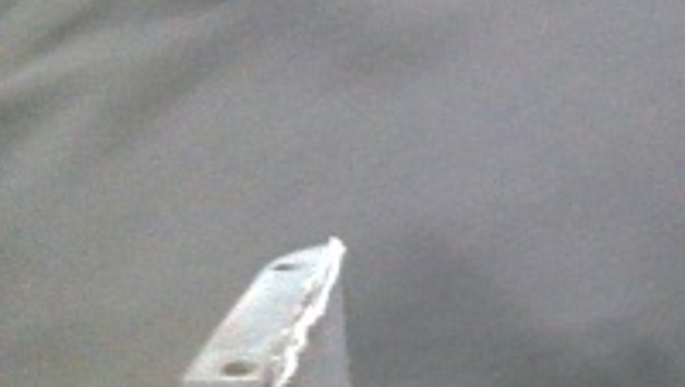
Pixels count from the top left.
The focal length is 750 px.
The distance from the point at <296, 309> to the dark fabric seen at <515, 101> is 13 cm.
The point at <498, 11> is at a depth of 22 cm.
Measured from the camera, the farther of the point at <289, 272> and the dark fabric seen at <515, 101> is the dark fabric seen at <515, 101>.
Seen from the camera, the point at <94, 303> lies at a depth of 18 cm.
